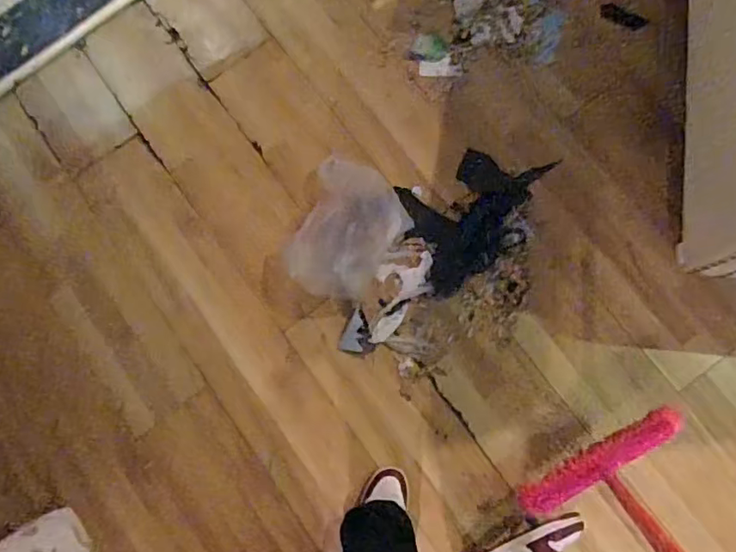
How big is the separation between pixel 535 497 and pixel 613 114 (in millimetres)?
876

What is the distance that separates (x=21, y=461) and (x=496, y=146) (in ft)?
4.263

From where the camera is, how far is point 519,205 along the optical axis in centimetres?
126.6

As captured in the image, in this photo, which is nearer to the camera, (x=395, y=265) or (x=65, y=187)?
(x=395, y=265)

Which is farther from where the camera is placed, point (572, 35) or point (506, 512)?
point (572, 35)

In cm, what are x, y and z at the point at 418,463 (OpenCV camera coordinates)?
(10.8, 40.3, 118.7)

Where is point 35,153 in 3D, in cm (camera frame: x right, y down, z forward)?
(-83.7, -30.9, 137.4)

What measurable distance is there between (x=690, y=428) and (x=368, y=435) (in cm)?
68.2

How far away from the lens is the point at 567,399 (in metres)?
1.215

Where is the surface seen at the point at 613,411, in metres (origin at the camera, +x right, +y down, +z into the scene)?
(0.528, 0.291, 1.189)

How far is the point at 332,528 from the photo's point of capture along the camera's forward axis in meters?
1.203

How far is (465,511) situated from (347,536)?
25.1cm

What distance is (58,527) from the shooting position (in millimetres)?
1088

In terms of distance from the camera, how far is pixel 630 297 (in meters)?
1.224

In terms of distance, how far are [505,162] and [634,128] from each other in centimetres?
30.4

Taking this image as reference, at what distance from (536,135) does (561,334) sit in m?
0.469

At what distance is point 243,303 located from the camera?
1311 millimetres

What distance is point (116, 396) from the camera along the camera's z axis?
1311 mm

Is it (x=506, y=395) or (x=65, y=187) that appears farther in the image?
(x=65, y=187)

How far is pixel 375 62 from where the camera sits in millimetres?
1345

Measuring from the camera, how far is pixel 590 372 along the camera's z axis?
1208 mm
